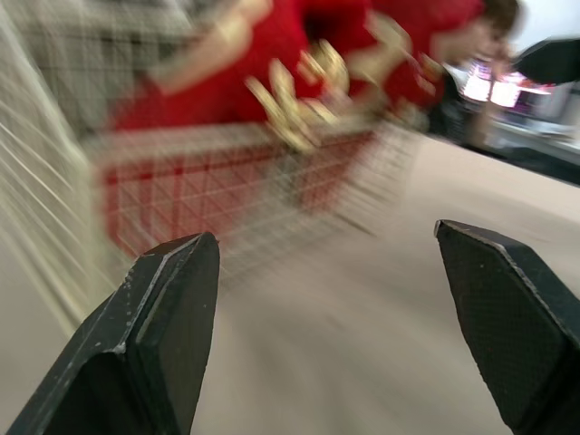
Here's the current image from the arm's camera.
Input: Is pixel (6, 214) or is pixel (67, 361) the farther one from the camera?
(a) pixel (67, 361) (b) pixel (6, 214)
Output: b
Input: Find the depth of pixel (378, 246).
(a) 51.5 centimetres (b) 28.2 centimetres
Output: b
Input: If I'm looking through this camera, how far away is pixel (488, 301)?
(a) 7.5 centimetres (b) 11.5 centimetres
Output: a
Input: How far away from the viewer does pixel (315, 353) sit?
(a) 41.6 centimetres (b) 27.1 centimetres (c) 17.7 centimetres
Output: c
